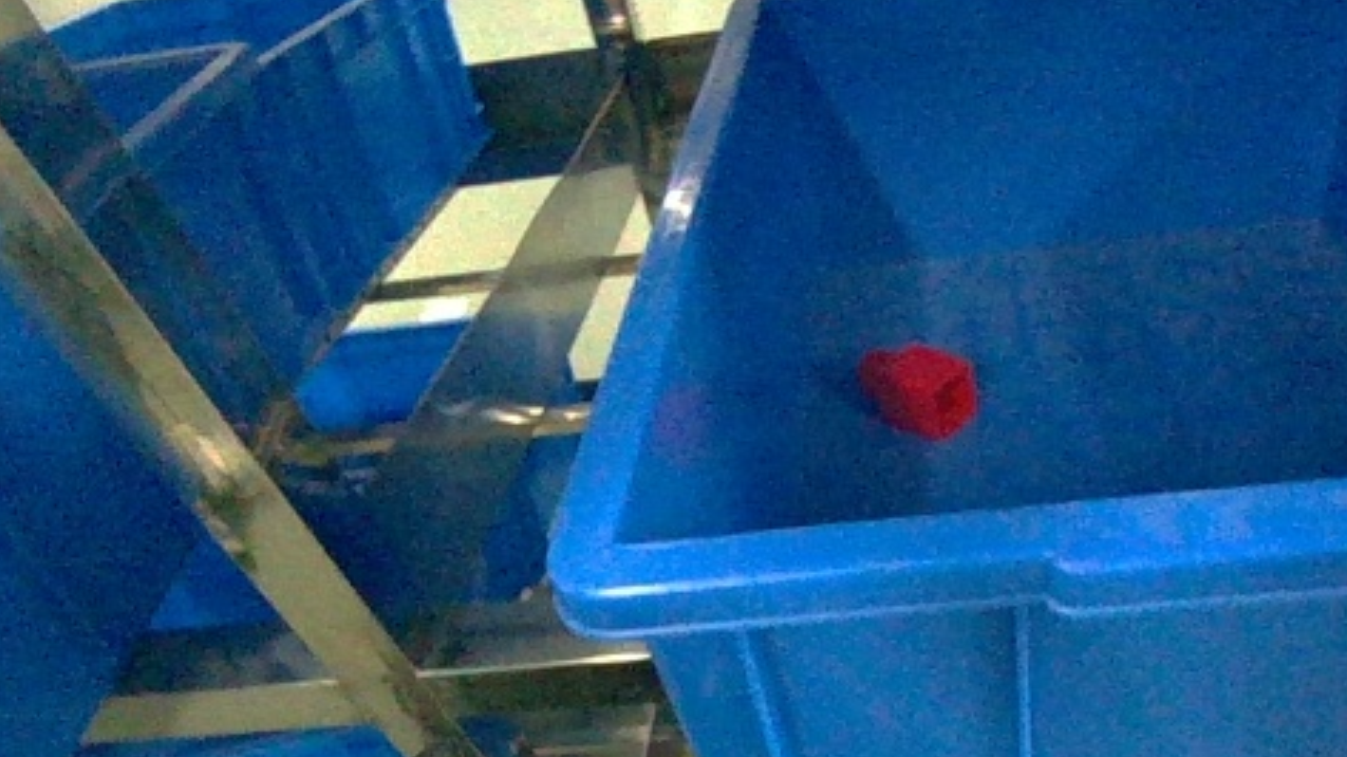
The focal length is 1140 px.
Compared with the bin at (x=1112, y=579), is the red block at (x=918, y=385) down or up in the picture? up
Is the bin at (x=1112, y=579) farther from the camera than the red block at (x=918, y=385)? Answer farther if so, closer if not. closer
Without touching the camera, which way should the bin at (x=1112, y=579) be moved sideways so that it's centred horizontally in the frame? left
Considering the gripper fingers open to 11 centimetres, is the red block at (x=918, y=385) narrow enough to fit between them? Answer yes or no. Yes.
